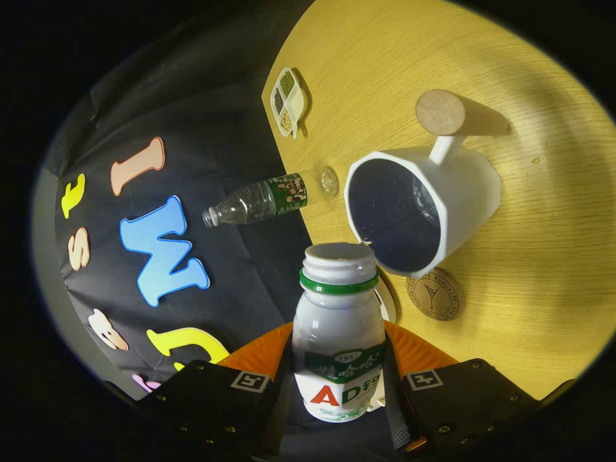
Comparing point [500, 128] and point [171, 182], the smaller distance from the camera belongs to point [500, 128].
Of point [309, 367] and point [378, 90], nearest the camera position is point [309, 367].
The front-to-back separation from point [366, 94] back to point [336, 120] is eight centimetres.
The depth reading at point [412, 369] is seven centimetres.
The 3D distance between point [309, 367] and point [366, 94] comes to thirty centimetres.
